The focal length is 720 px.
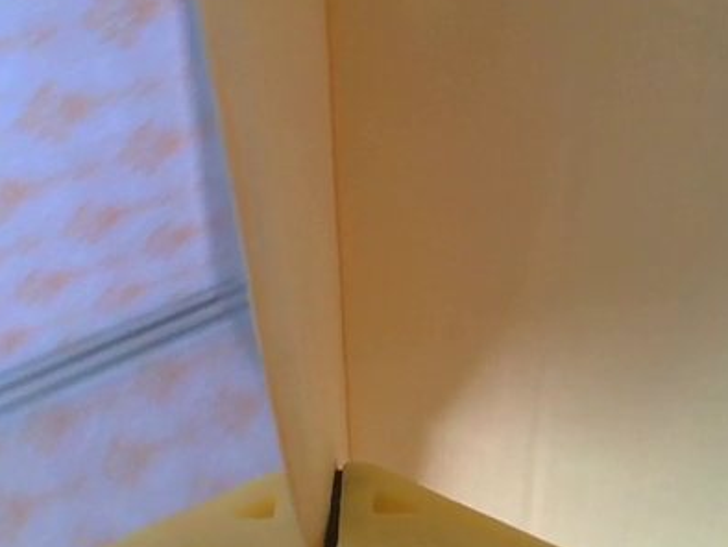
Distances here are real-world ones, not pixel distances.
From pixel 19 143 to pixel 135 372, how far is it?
35.5 centimetres

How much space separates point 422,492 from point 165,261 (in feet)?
2.221

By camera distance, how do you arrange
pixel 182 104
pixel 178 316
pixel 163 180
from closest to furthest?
pixel 182 104
pixel 163 180
pixel 178 316

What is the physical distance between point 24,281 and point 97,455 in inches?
8.36

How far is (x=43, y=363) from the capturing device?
29.98 inches

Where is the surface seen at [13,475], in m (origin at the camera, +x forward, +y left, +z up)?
(0.727, 0.356, -0.205)

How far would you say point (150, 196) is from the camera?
0.628 m

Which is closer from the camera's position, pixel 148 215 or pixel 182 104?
pixel 182 104

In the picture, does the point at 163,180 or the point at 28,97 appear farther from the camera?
the point at 163,180

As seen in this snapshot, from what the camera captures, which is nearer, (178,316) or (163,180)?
(163,180)

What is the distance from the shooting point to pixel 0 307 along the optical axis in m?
0.655

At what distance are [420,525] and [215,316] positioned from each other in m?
0.766

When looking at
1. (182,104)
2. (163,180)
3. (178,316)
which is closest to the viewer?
(182,104)

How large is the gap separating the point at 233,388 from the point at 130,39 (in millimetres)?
432

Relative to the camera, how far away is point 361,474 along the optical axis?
8.8 centimetres

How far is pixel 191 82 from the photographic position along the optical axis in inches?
20.73

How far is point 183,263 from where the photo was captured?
29.36 inches

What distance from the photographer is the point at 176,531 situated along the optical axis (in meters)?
0.073

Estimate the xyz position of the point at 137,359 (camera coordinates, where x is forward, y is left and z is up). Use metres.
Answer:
(0.800, 0.252, -0.095)

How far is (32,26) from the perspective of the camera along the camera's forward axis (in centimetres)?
43.0

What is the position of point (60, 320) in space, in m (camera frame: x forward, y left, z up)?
(0.722, 0.309, -0.048)

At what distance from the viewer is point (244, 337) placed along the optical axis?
2.724 feet

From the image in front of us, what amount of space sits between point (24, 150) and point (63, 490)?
0.380 meters
